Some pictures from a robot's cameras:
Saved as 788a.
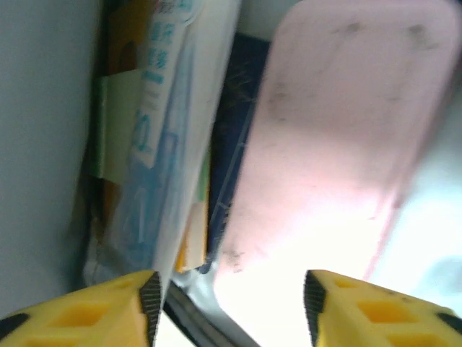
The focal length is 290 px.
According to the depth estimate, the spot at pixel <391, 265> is 5 inches from the camera.
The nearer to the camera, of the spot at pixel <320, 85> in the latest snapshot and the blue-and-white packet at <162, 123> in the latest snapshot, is the spot at pixel <320, 85> in the latest snapshot.
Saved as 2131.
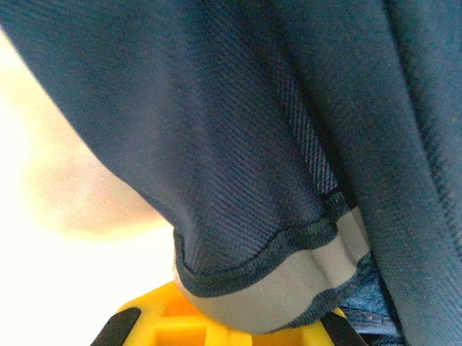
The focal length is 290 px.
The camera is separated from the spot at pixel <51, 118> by 3 inches.
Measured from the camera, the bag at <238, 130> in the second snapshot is 2 inches away.
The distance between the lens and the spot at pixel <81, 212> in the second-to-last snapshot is 10 inches.
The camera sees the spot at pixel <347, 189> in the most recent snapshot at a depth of 2 inches.
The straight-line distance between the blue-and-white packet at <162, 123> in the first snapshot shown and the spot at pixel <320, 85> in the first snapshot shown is 4 inches.
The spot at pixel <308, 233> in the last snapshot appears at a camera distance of 2 inches.
